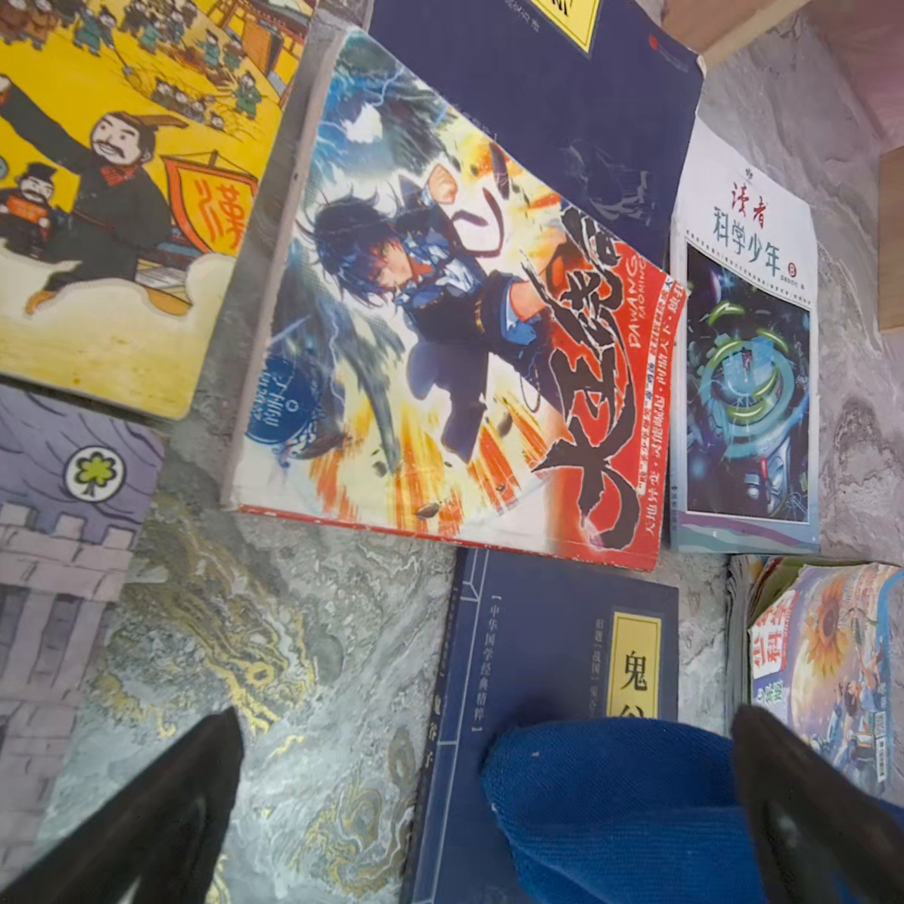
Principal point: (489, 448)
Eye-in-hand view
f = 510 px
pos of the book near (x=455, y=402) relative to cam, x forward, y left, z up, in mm (194, 12, 16)
